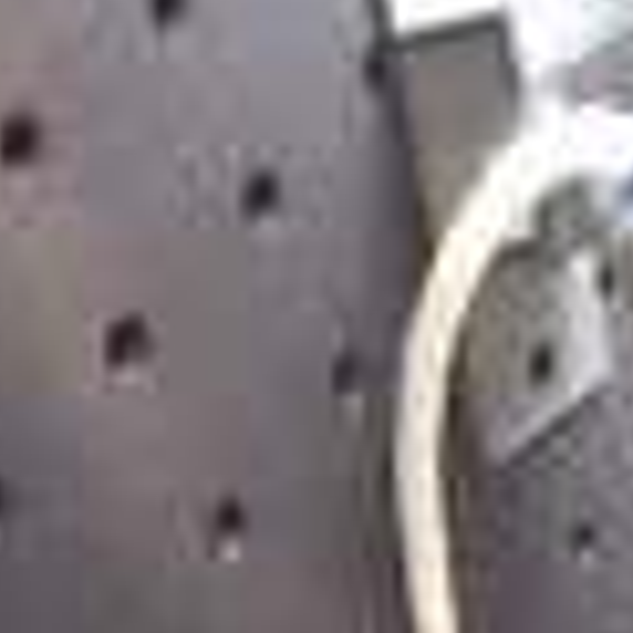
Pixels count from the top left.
the surface at (243, 368) range from camera (millimeters):
150
camera-nearest of the surface at (596, 254) and the surface at (337, 254):
surface at (337, 254)
the surface at (492, 399) camera range (millimeters):
168
the surface at (586, 295) distance to camera (millimeters):
178
3D distance between the surface at (596, 306) and the surface at (243, 368) (millimeters):
65
the surface at (316, 441) distance from lens (millimeters):
156
